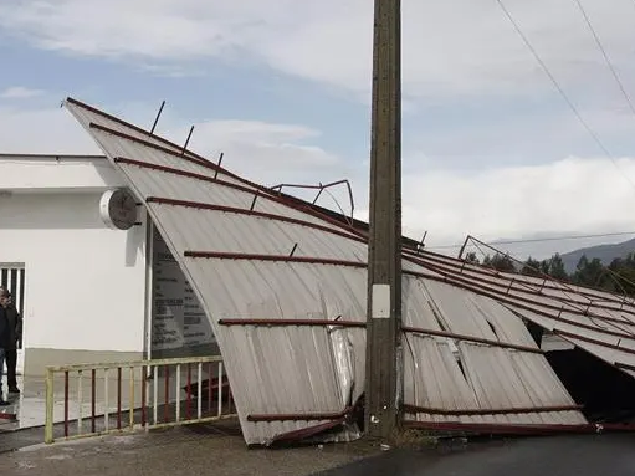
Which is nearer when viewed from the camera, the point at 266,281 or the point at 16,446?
the point at 16,446

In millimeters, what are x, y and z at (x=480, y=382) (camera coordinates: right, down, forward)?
(2236, 1980, 10505)

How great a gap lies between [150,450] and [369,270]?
11.4ft

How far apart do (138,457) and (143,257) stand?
582 centimetres

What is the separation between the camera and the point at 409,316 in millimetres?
10815

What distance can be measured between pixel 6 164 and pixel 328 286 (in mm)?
7070

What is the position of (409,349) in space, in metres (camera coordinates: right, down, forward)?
(1.24, 1.50, 10.31)

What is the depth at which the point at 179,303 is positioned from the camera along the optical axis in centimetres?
1461

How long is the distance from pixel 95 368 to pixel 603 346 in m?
7.53

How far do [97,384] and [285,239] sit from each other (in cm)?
431

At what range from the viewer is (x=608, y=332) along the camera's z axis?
13013 millimetres

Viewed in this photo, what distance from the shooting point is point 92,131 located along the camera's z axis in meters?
11.9

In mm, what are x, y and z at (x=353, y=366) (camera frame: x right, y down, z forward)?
(475, 1683, 10093)

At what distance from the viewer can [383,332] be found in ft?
32.0

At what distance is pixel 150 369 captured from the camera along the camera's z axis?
13.2 meters

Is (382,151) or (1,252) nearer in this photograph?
(382,151)

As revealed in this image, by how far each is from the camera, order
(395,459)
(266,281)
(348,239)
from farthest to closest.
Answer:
1. (348,239)
2. (266,281)
3. (395,459)

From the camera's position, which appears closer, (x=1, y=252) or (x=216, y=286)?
(x=216, y=286)

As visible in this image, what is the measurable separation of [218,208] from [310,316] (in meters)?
2.44

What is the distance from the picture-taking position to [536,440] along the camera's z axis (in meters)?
10.1

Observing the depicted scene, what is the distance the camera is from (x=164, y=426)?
10.1 m

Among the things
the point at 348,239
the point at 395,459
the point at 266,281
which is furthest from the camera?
the point at 348,239

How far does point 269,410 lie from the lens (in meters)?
9.18
